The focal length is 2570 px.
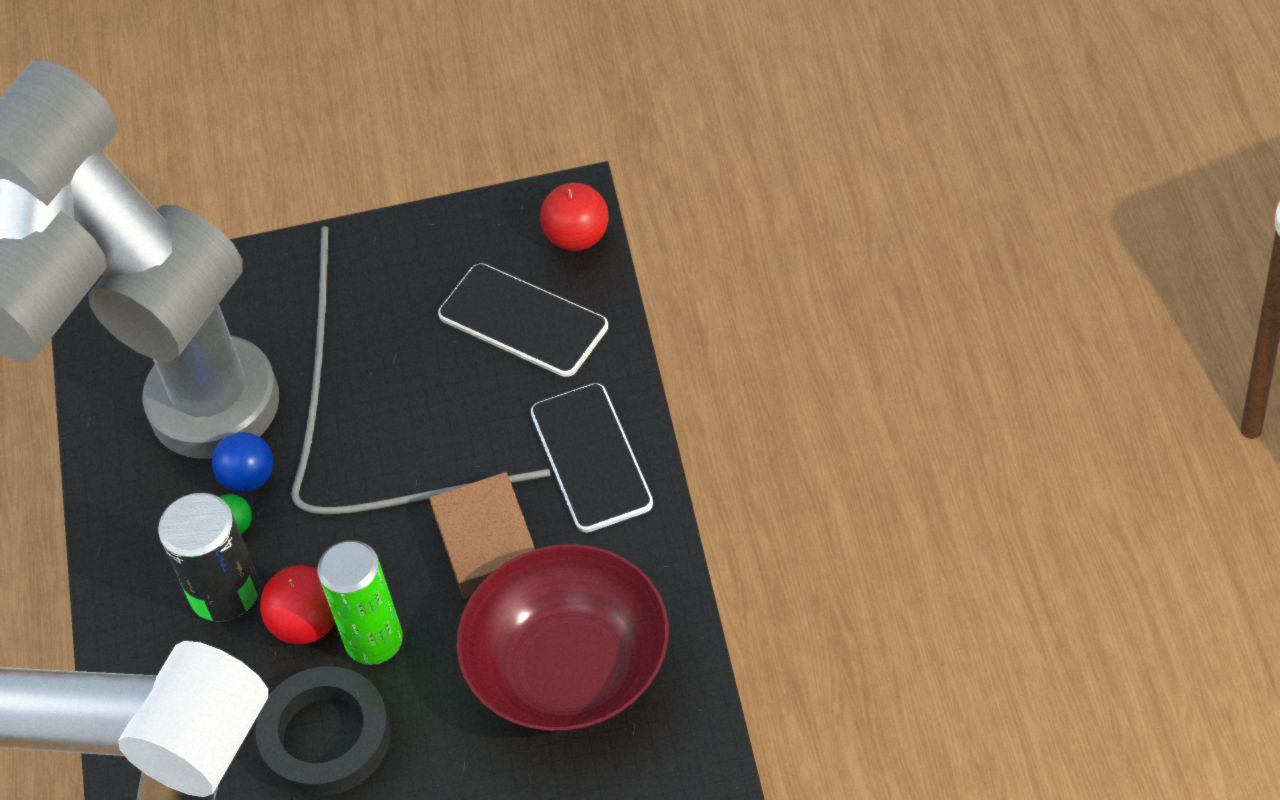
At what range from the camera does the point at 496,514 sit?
2348 mm

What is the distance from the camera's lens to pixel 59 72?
7.256 feet

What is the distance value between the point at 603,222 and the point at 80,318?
532mm

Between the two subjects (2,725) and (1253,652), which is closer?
(2,725)

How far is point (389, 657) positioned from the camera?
7.537ft

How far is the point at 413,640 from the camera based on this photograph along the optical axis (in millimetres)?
2312

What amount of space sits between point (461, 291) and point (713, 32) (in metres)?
1.471

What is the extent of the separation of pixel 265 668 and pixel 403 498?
0.207 m

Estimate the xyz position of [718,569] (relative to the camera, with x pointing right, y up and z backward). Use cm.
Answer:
(10.3, -22.1, -335.1)

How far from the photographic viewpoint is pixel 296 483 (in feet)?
7.921

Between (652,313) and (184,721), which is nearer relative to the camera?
(184,721)

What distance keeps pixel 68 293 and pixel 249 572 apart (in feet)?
1.003

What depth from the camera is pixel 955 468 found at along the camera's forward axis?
3.407 m

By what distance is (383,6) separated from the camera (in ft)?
13.094

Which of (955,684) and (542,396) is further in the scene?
(955,684)

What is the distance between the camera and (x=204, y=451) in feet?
7.986

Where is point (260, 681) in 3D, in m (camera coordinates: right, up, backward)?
(-0.264, -0.196, -1.785)
